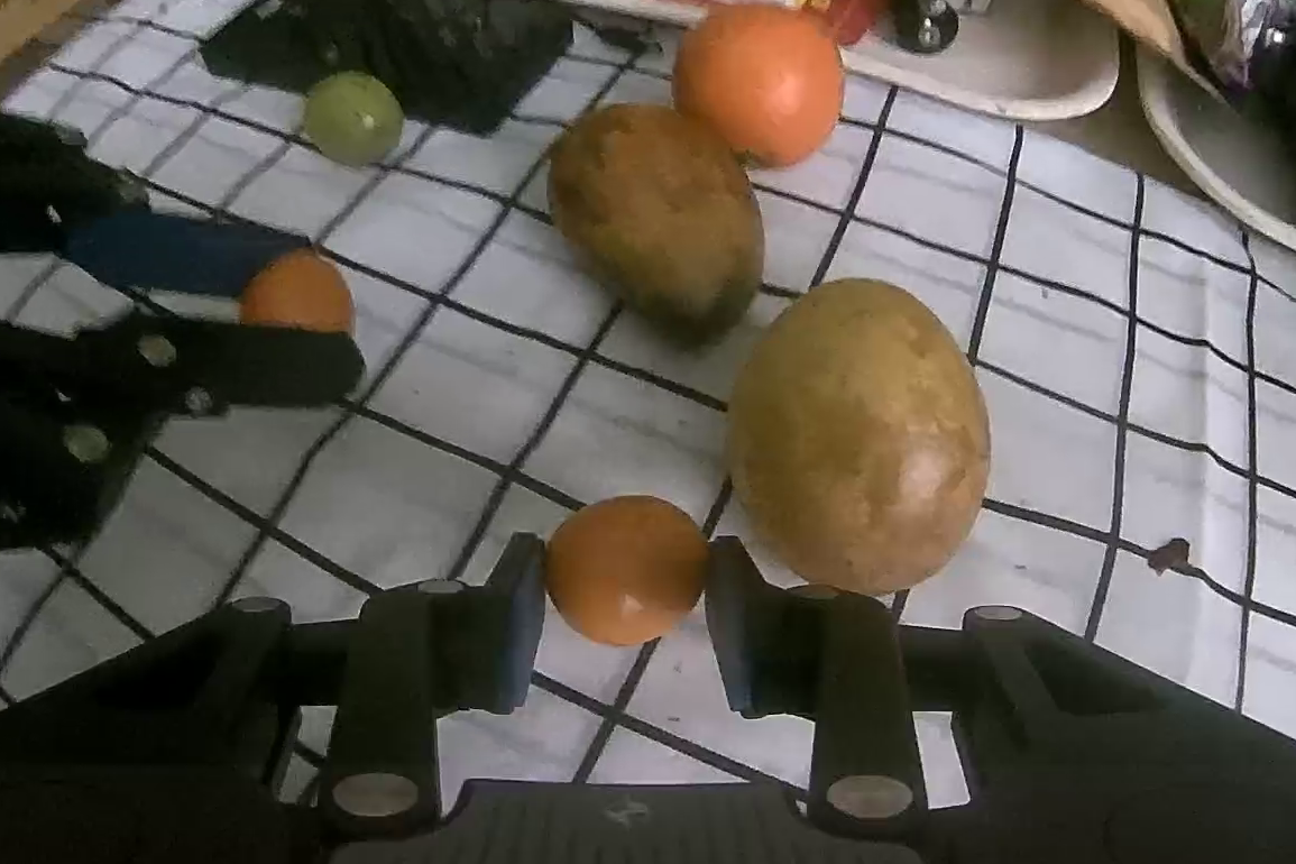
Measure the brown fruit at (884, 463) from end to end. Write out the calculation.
Actual size: about 5.7 cm
Opposite edges: (761, 340), (962, 541)
Size in pixels = sqrt((962 - 761)^2 + (541 - 340)^2) = 284 px
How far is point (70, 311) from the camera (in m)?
0.230
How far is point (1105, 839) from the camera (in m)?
0.046
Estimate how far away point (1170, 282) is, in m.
0.221
